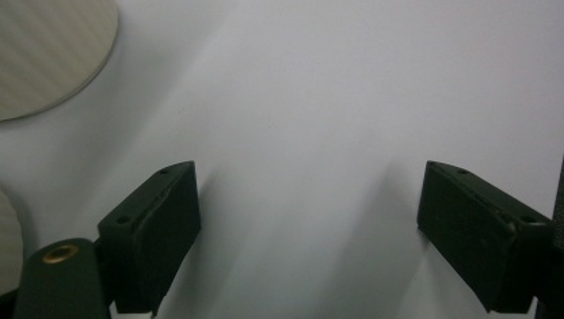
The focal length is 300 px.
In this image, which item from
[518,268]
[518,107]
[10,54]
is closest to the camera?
[518,268]

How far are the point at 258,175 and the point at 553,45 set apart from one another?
0.15m

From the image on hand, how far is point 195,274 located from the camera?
0.319ft

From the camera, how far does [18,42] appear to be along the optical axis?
92 mm

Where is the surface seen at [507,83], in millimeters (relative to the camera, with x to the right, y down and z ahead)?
(98, -33, 128)

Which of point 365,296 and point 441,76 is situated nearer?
point 365,296

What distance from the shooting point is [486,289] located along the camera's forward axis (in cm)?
6.7

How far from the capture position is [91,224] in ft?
0.34

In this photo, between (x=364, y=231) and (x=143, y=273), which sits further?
(x=364, y=231)

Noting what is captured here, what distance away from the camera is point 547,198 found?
0.11 m

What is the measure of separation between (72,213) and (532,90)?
19.0 cm

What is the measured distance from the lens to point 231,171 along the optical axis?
111mm

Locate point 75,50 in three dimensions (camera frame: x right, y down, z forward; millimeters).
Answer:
(-77, -40, 108)

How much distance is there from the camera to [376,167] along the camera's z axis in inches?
4.42

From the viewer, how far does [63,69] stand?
4.23 inches

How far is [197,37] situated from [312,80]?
0.06 meters

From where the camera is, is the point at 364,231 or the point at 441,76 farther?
the point at 441,76

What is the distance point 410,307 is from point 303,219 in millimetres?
44

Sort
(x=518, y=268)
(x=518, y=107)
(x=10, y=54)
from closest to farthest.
1. (x=518, y=268)
2. (x=10, y=54)
3. (x=518, y=107)

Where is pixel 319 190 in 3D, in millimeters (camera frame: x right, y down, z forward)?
(14, 11, 109)

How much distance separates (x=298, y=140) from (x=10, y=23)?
0.10 meters

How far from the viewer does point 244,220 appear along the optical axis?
0.10m
